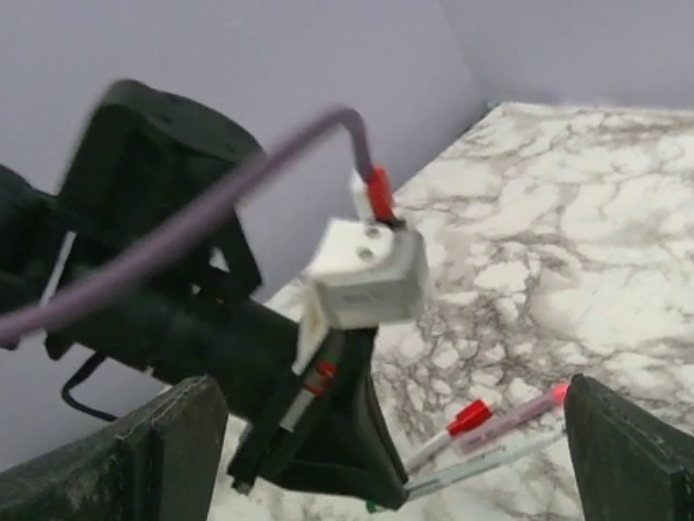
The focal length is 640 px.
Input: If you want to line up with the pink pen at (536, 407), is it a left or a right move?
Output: Right
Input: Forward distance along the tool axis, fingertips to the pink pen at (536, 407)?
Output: 6 in
